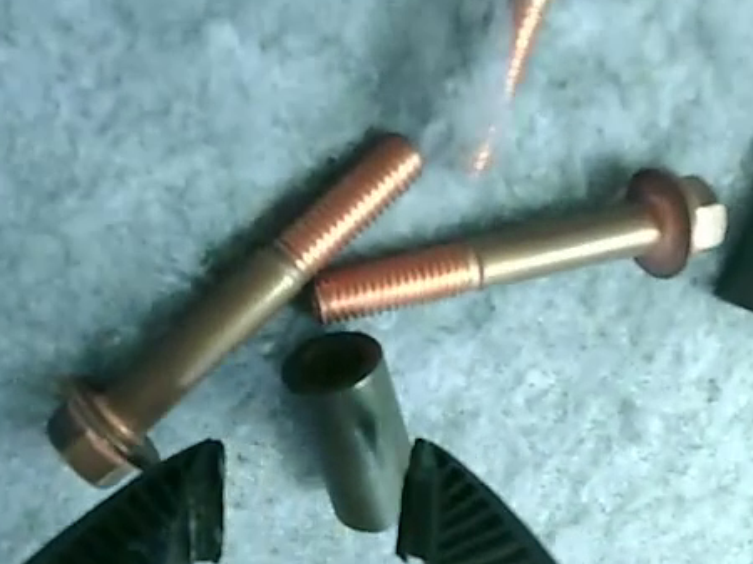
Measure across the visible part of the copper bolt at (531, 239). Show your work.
Physical size ≈ 6.4 cm
Endpoints: (368, 261), (724, 214)
Apparent size = √((724 - 368)² + (261 - 214)²) = 359 px
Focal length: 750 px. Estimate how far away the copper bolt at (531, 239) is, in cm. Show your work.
Depth = focal length × physical size / apparent size = 750 × 6.4 / 359 = 13.4 cm
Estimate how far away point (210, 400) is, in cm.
13.4
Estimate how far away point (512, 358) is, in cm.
15.0
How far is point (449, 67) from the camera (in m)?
0.124
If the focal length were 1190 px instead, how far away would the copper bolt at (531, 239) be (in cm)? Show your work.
Depth = focal length × physical size / apparent size = 1190 × 6.4 / 359 = 21.2 cm
